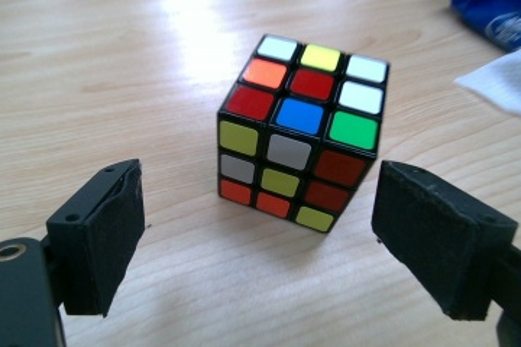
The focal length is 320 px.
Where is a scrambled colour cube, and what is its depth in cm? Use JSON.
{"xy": [300, 130], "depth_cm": 10.5}
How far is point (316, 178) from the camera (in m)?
0.12
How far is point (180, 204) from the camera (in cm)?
15.4
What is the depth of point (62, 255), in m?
0.07
